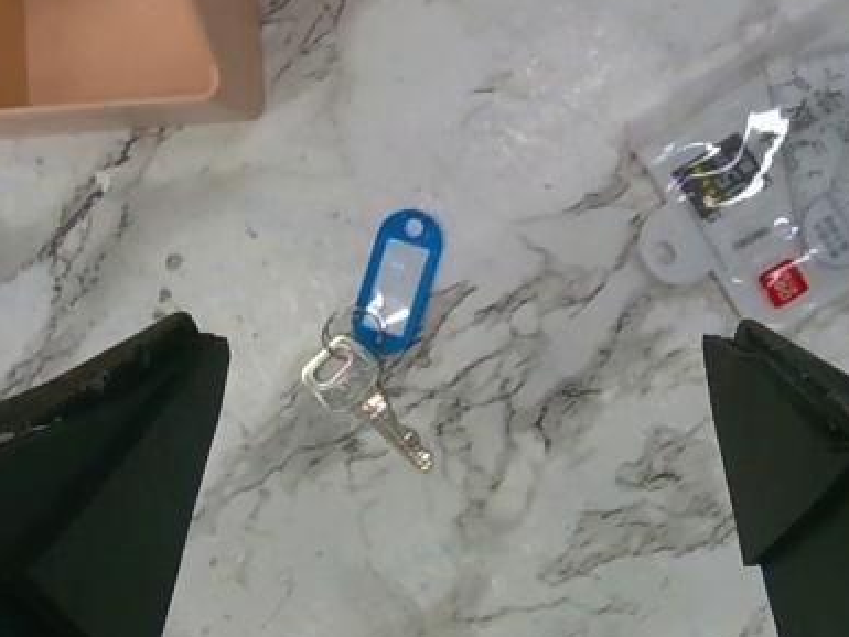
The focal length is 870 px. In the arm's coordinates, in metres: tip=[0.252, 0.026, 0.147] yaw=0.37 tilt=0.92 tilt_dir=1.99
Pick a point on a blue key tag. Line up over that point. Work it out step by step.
Blue key tag: pixel (395, 292)
Spot straight below the gripper: (516, 312)
Offset right in the picture ≈ -0.039 m
Offset up in the picture ≈ 0.008 m
Picture right, in the arm's axes = (cos(yaw), sin(yaw)) = (cos(0.37), sin(0.37)) = (0.932, 0.362)
Picture up, in the arm's axes = (-sin(yaw), cos(yaw)) = (-0.362, 0.932)
Move = offset right · picture right + offset up · picture up = -0.039 · (0.932, 0.362) + 0.008 · (-0.362, 0.932) = (-0.039, -0.007) m
New position = tip + move = (0.252, 0.026) + (-0.039, -0.007) = (0.213, 0.019) m
Distance to move = √((-0.039)² + (-0.007)²) = 0.040 m
Lined up before moving (within 0.02 m)? 0.040 ≥ 0.02, so no
